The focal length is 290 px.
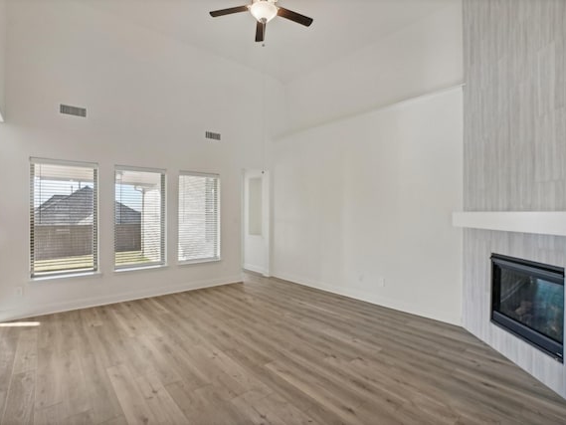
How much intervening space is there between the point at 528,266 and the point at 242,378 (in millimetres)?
2861

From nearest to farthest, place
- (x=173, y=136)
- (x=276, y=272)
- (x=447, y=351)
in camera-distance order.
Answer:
(x=447, y=351) < (x=173, y=136) < (x=276, y=272)

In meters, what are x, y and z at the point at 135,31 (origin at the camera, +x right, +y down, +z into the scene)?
(-2.53, -3.11, 4.94)

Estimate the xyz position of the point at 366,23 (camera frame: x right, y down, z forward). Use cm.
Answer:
(136, -308, 478)

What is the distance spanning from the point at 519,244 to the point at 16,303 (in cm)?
619

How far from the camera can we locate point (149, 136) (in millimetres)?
5125

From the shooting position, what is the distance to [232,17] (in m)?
4.73

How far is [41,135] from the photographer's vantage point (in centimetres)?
411

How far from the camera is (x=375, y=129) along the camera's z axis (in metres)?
4.87

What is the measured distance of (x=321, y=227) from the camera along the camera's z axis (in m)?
5.76

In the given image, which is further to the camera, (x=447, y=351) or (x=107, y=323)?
(x=107, y=323)

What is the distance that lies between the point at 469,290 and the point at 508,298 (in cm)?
59

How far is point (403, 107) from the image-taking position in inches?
177

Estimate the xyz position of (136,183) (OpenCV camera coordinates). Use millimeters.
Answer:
(-2571, -505, 5046)

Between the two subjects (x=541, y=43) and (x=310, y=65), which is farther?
(x=310, y=65)

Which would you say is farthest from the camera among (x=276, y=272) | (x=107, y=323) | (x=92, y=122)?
(x=276, y=272)

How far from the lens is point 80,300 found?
4.42 metres

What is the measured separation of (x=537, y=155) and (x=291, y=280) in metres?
4.68

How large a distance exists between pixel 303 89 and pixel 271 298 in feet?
15.3

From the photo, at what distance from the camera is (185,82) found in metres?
5.57

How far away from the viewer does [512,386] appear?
2523 mm

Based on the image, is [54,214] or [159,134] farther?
[159,134]

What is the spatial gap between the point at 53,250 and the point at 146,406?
3363mm
